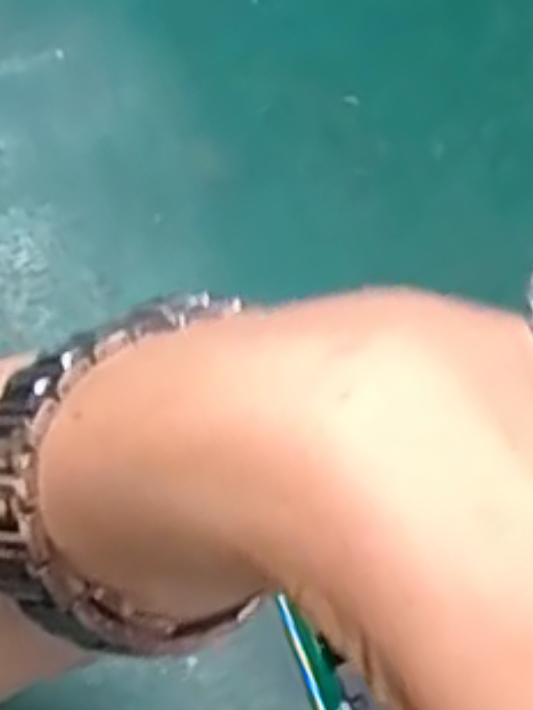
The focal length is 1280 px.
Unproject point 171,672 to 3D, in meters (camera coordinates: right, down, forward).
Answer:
(-0.023, 0.077, 0.336)

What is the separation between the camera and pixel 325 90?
47.0cm

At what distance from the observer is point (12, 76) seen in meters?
0.474

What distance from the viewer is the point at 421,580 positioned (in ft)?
0.478

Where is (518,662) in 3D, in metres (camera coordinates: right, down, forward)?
(0.028, 0.033, 0.144)

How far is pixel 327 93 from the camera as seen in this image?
1.542 feet

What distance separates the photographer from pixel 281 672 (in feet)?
1.087

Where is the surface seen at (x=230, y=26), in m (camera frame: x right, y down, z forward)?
(-0.014, -0.128, 0.489)

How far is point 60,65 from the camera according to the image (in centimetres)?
48.4

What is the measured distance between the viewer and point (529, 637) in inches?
5.69

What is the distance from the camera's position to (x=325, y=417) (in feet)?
0.512

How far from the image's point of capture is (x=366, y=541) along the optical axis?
149mm
